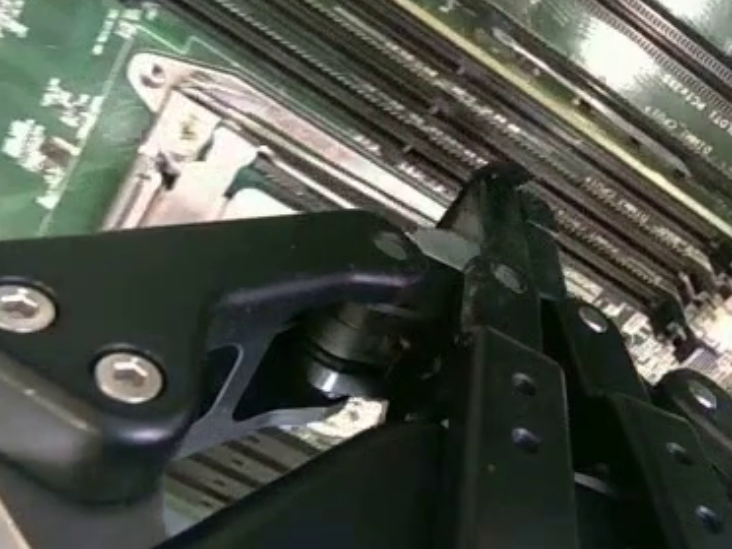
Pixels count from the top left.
the point at (30,363) vs the point at (317,26) nearer: point at (30,363)
the point at (575,433) vs the point at (485,479) nearer: point at (485,479)
the point at (323,412) vs the point at (650,16) nearer: point at (323,412)
the point at (266,266) distance from lens (centimetres): 10
the point at (266,266) to the point at (485,479) straight line (centimetres): 4
the point at (575,433) to the point at (317,26) dist (centimetres): 10
